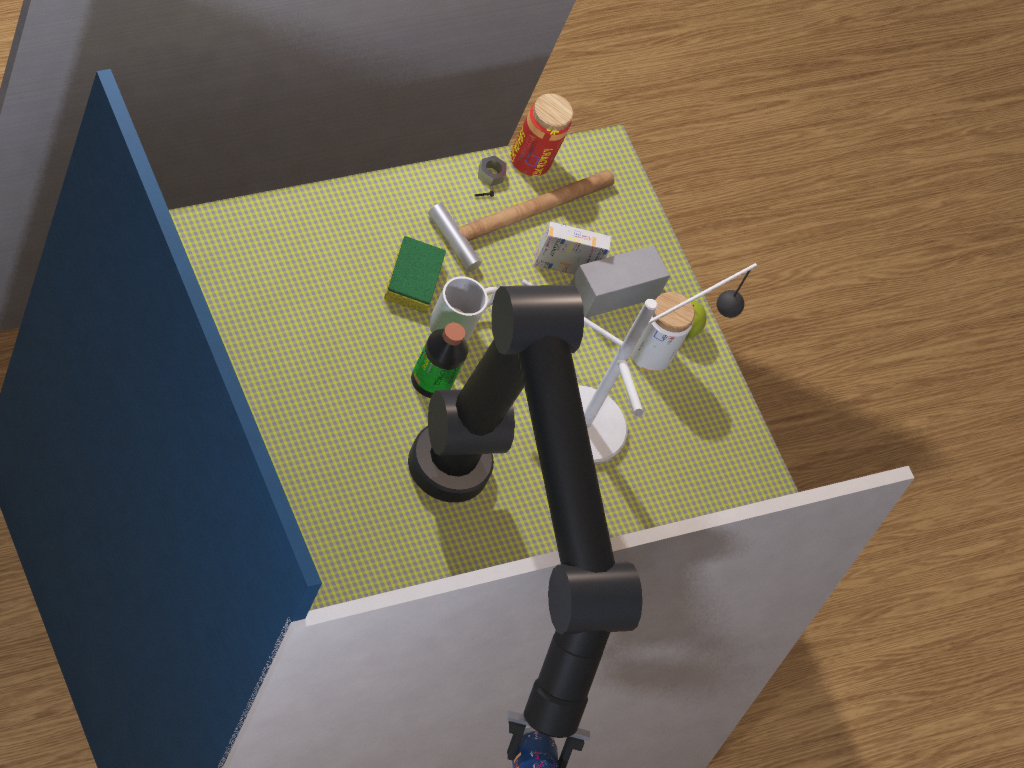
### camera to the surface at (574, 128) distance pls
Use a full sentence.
The distance between the lens and the surface at (574, 128) is 650 cm.

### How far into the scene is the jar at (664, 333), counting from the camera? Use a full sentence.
The jar at (664, 333) sits 535 cm from the camera.

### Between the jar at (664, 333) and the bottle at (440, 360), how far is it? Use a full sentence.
The estimated distance from the jar at (664, 333) to the bottle at (440, 360) is 35 cm.

